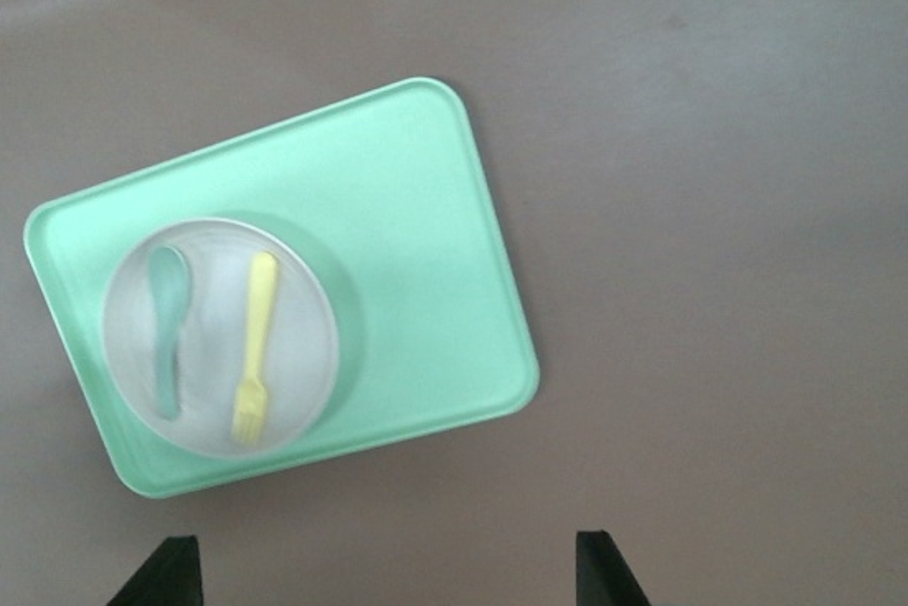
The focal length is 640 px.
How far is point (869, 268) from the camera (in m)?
0.461
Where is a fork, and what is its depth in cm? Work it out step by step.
Pixel: (250, 402)
Opposite edges: (246, 443), (267, 252)
Span in the image = sqrt((267 - 246)**2 + (443 - 252)**2) = 192 px
Physical span ~ 16.3 cm
Distance from the camera = focal length * physical span / span in the image = 640 * 16.3 / 192 = 54.3 cm
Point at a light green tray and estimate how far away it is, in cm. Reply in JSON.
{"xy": [370, 184], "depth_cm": 49.0}
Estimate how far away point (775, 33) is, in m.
0.437
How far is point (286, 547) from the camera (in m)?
0.567
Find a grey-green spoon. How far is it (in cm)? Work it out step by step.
Pixel: (169, 269)
Opposite edges: (167, 246), (177, 414)
Span in the image = sqrt((177 - 167)**2 + (414 - 246)**2) = 168 px
Physical span ~ 14.4 cm
Distance from the camera = focal length * physical span / span in the image = 640 * 14.4 / 168 = 54.9 cm
